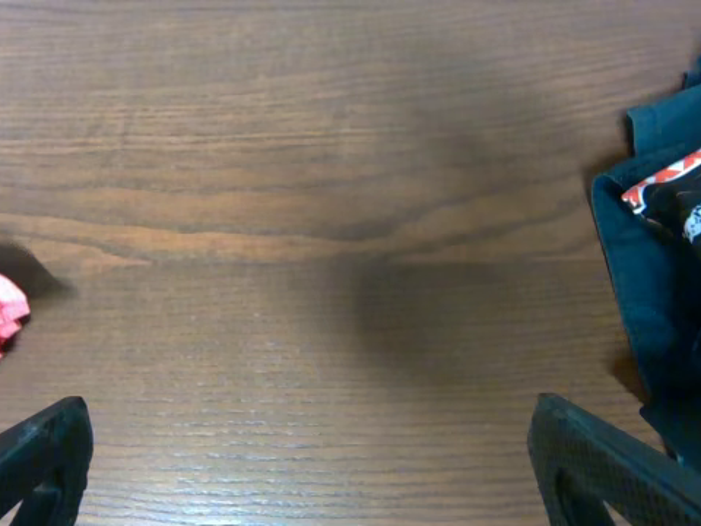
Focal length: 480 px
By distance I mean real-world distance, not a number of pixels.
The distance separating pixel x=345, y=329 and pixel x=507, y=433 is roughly 4 inches.
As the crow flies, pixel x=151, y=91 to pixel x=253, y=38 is 3 inches.
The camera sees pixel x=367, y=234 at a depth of 11 inches.
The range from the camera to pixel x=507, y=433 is 10 inches.
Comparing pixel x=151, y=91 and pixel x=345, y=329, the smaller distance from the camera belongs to pixel x=345, y=329.
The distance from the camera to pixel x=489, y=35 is 13 inches.
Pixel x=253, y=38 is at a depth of 13 inches.
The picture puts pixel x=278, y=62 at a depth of 13 inches.
